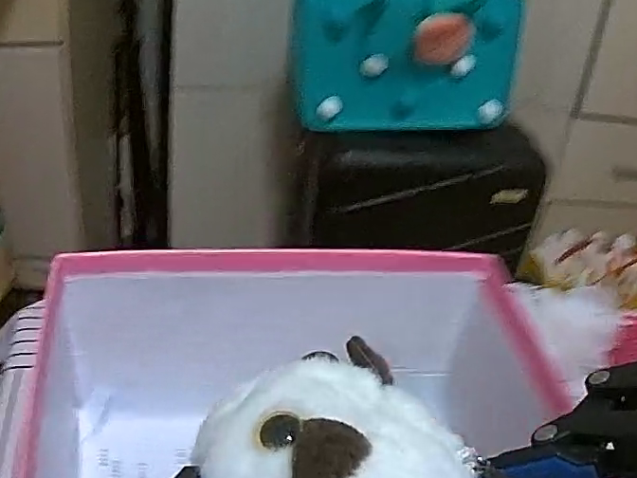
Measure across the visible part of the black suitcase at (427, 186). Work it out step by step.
True span: about 35.4 cm
Endpoints: (299, 171), (540, 201)
Span in pixels = sqrt((540 - 299)^2 + (201 - 171)^2) = 243 px
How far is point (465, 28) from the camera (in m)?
0.831
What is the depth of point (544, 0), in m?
1.014
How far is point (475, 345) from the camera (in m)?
0.346
